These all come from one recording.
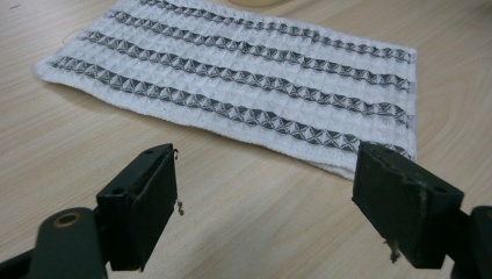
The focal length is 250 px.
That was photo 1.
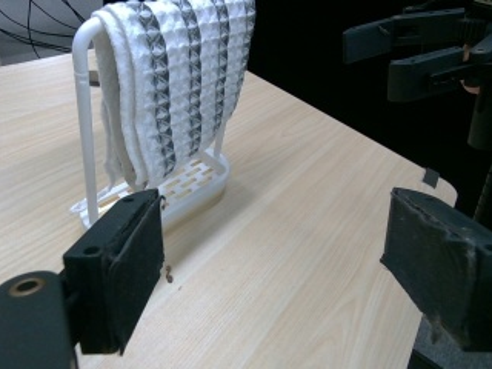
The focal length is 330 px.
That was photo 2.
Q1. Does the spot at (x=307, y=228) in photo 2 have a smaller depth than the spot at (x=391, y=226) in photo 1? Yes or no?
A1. No.

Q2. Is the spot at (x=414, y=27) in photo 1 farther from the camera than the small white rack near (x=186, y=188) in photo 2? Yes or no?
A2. No.

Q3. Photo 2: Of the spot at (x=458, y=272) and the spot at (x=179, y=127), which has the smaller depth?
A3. The spot at (x=458, y=272).

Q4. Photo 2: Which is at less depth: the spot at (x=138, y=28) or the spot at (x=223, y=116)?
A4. The spot at (x=138, y=28).

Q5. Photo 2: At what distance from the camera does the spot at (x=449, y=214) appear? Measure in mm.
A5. 79 mm.

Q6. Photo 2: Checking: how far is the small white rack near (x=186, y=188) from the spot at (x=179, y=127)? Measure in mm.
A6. 120 mm.

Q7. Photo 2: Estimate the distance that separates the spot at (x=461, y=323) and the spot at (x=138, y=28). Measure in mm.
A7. 195 mm.

